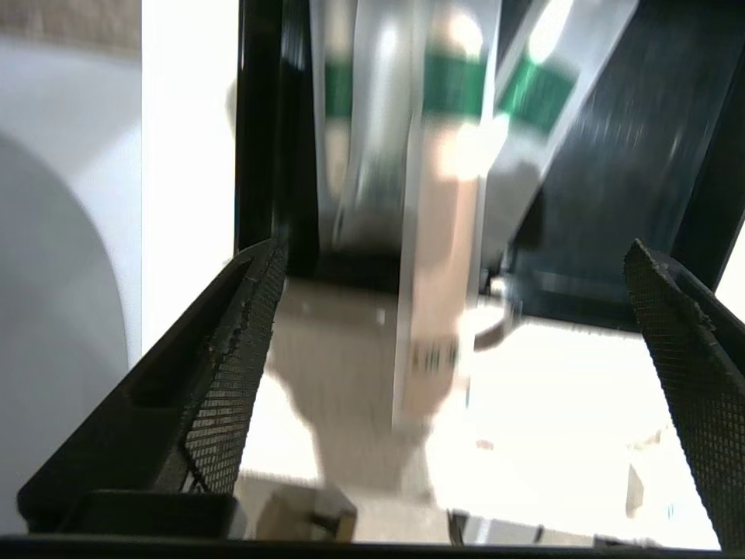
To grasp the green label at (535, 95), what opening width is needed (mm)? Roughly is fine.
~25 mm.

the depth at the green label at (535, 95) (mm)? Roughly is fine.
~211 mm.

